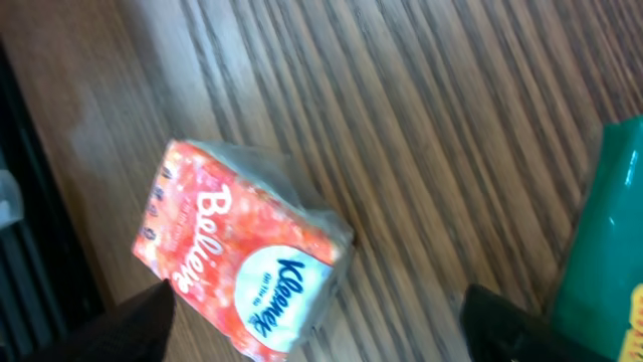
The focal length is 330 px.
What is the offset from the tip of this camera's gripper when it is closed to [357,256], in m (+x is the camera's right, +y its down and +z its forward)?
(0.014, -0.007, 0.023)

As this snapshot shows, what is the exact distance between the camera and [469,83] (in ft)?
0.328

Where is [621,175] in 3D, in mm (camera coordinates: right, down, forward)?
(73, -1, 78)

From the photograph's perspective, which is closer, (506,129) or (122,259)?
(506,129)

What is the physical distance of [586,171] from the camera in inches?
3.61

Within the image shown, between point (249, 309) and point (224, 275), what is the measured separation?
13mm

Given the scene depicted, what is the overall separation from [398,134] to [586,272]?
6.3 centimetres

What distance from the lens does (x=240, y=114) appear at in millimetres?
129

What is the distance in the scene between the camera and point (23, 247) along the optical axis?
166 millimetres

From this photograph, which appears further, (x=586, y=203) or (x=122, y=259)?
(x=122, y=259)

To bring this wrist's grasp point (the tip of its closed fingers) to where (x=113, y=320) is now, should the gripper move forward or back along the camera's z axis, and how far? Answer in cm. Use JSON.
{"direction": "back", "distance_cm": 2.6}

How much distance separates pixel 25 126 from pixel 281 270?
0.174 metres

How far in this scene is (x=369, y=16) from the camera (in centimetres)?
10.8

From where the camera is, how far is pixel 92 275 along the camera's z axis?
171 mm

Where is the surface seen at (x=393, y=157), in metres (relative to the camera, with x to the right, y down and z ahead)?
(0.025, -0.008, 0.110)

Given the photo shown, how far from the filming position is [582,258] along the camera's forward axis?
0.282 ft

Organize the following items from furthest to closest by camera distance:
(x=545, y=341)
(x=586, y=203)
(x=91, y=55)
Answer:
(x=91, y=55) → (x=586, y=203) → (x=545, y=341)

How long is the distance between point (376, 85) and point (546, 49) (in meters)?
0.049

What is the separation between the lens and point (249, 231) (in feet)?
0.327

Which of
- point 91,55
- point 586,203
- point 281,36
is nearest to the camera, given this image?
point 586,203

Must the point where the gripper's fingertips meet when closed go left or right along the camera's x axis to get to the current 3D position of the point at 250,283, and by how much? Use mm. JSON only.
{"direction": "left", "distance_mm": 21}

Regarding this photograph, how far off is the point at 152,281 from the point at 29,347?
86mm

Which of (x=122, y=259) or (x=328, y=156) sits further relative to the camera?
(x=122, y=259)

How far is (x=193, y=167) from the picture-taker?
107 mm

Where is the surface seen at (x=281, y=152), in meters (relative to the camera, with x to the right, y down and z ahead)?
(-0.014, -0.011, 0.124)

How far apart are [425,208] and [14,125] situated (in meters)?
0.210

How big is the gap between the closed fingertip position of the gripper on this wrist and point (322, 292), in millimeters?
5
